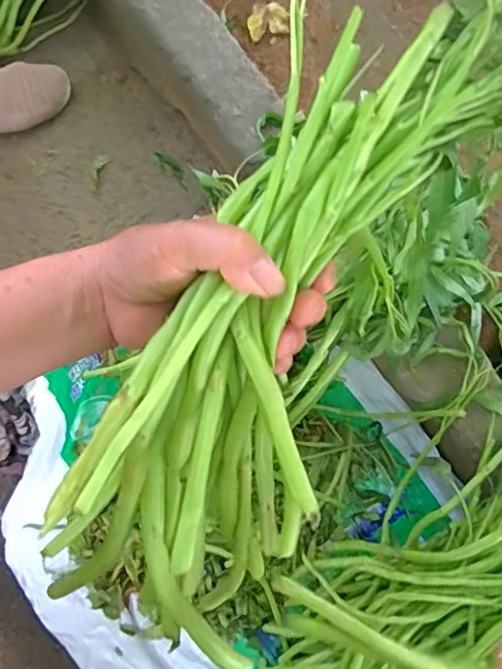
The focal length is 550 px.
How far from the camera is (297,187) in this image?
254 mm

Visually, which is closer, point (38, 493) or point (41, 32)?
point (38, 493)

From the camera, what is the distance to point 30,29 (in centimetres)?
83.2

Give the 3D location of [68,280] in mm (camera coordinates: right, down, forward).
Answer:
(-90, -27, 276)

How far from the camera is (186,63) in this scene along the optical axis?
2.320 feet

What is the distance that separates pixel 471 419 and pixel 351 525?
21.0 centimetres

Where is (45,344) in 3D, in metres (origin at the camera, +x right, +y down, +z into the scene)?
(-0.102, 0.005, 0.282)

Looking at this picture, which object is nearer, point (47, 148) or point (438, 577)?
point (438, 577)

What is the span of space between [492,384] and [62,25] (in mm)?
799

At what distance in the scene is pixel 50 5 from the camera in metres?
0.83

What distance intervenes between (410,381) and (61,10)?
2.481 feet

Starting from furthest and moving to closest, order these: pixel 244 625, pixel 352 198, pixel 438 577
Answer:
pixel 244 625 → pixel 438 577 → pixel 352 198

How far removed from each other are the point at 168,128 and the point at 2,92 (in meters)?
0.23

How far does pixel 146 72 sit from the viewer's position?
853 mm

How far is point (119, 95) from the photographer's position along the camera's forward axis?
0.85 m

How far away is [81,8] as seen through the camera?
2.697 feet

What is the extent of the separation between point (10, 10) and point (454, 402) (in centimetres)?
80.7

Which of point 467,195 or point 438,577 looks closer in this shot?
point 467,195

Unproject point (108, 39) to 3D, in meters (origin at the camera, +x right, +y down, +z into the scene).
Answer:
(-0.221, -0.461, 0.854)

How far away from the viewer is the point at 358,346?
628mm

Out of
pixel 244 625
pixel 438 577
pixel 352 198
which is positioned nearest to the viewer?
pixel 352 198

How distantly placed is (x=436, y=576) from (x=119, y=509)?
1.316ft

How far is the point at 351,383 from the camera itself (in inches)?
28.52
